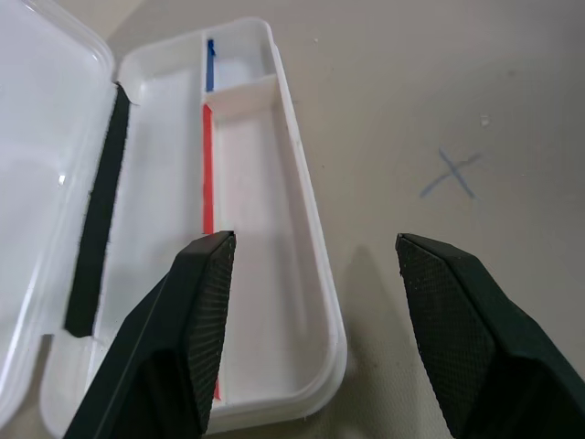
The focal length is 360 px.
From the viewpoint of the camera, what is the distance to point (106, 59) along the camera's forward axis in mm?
194

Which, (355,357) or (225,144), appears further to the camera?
(225,144)

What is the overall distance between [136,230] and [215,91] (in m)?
0.07

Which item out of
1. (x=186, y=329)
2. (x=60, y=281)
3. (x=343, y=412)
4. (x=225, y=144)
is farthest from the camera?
(x=225, y=144)

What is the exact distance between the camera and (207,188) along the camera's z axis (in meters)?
0.14

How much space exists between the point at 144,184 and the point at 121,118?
46mm

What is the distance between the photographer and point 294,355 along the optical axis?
10.5 centimetres

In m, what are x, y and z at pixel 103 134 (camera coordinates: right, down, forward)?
(-0.087, -0.040, 0.166)

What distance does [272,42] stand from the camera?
18.6cm

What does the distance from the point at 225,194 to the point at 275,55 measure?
0.257 ft

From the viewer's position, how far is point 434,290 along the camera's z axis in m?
0.08

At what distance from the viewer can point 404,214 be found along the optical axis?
125 millimetres

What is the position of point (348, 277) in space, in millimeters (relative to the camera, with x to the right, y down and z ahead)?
(18, 18, 115)

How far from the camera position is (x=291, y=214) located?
0.14 meters

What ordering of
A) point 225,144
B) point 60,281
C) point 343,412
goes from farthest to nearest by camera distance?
point 225,144 > point 60,281 > point 343,412

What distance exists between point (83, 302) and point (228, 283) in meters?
0.07

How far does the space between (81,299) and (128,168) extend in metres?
0.06

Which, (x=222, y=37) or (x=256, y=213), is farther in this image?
(x=222, y=37)

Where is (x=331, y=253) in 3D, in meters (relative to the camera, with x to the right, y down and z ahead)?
(0.013, 0.011, 0.121)

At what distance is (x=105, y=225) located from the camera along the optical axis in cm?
14.2

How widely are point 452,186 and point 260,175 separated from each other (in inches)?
2.92

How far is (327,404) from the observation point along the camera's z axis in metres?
0.10

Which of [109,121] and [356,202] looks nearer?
[356,202]
